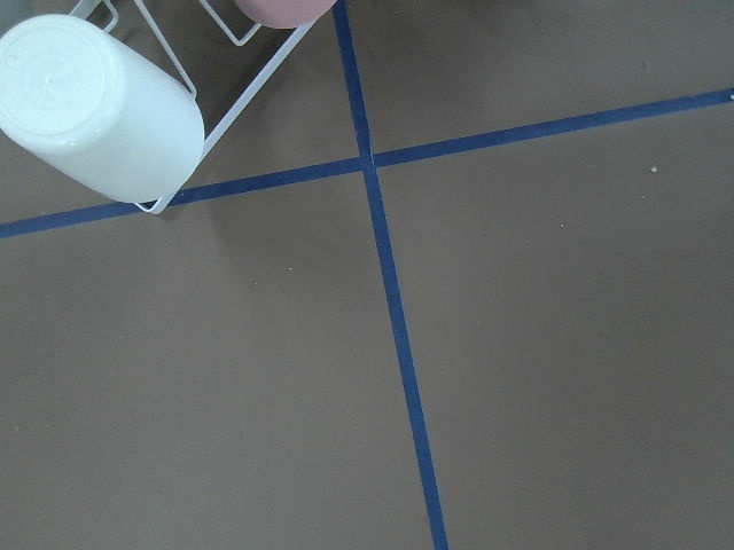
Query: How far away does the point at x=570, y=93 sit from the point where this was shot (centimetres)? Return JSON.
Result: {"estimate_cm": 37.6}
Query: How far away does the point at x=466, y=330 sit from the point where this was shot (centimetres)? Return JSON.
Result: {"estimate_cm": 37.3}
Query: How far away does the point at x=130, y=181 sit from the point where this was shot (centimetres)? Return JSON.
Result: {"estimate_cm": 25.7}
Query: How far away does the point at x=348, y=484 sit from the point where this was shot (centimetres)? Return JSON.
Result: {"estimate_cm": 37.1}
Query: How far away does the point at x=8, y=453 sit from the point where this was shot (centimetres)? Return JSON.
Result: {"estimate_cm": 36.9}
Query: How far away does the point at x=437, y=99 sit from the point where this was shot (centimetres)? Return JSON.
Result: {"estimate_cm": 37.5}
